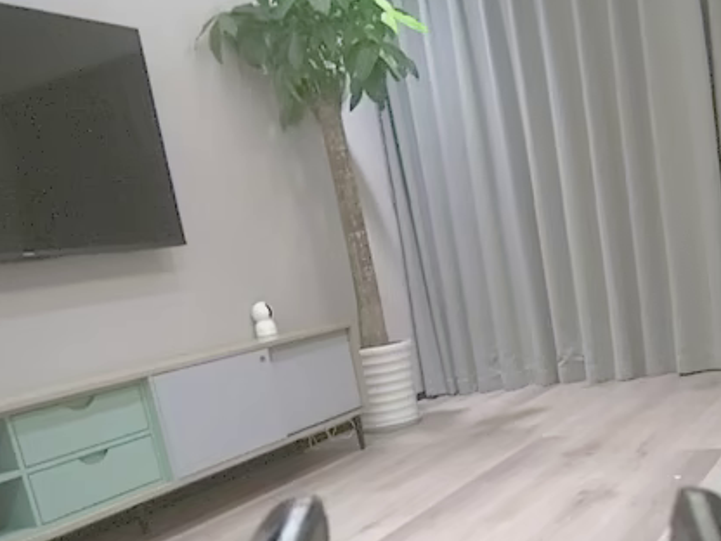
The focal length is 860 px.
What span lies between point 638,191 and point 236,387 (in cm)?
203.9

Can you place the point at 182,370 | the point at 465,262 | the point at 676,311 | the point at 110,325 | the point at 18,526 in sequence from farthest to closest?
the point at 465,262 > the point at 676,311 > the point at 110,325 > the point at 182,370 > the point at 18,526

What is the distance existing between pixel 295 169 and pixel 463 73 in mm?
975

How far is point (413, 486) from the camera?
8.499ft

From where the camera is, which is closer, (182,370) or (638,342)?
(182,370)

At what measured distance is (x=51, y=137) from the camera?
284.8cm

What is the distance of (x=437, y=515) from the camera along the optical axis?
86.96 inches

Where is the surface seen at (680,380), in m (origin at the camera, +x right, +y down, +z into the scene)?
(1.363, 0.449, 3.513)

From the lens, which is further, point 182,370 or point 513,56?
point 513,56

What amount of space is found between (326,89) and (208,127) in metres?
0.565

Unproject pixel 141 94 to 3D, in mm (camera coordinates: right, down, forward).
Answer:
(-717, -566, 3175)

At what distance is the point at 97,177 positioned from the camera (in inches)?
116.96

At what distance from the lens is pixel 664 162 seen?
3755mm

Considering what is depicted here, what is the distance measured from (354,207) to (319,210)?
0.799ft

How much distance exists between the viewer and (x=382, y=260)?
14.056 feet

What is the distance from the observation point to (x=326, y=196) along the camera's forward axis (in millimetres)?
4101

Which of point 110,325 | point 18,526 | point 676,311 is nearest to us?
point 18,526

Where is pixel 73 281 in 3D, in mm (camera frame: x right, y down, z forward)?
(-899, 51, 2919)

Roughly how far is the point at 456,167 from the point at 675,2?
121.5cm

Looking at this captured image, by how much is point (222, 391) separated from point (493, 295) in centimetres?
183.7

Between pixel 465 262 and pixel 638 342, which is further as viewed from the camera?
pixel 465 262

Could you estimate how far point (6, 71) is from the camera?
2.769 m

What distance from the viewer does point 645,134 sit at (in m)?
3.801
